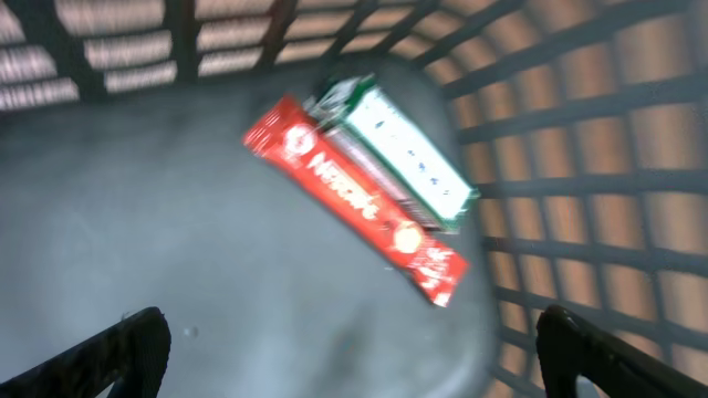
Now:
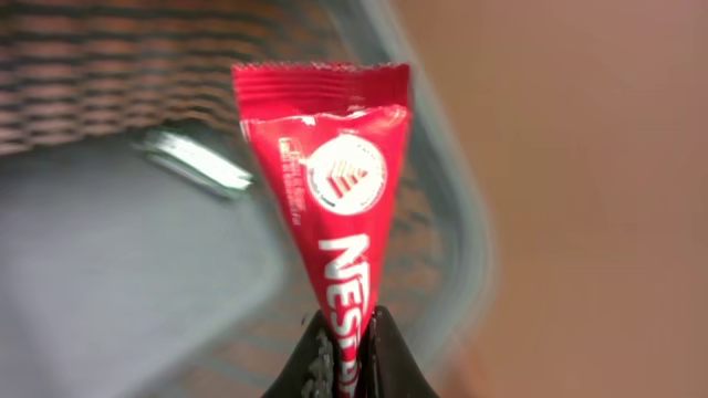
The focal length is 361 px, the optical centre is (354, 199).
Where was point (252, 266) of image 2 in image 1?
[440, 335]
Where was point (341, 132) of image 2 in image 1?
out of view
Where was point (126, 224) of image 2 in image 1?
[255, 248]
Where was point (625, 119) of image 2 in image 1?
out of view
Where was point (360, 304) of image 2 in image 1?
moved
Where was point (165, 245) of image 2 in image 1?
[312, 290]
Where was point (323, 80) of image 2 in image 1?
moved
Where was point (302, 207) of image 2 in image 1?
moved
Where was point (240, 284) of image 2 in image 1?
[417, 365]
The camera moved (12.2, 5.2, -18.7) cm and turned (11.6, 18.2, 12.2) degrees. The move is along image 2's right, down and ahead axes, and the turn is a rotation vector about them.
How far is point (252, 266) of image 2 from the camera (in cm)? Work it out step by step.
In image 1: (440, 335)
Lens distortion: small
Without the rotation = (440, 335) rotated by (-11.6, -18.2, -12.2) degrees = (363, 408)
Disparity in y = 408 - 266 = 142 px
Pixels from centre = 408 - 199 = 209 px
Depth = (focal length × move down - pixels from centre × move ahead) / disparity = (361 × 5.2 - 209 × (-18.7)) / 142 = (1877.2 - (-3908.3)) / 142 = 5785.5 / 142 = 40.7 cm
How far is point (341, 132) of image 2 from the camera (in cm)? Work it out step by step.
In image 1: out of view, so can't triangulate
Depth ≈ 8.3 cm
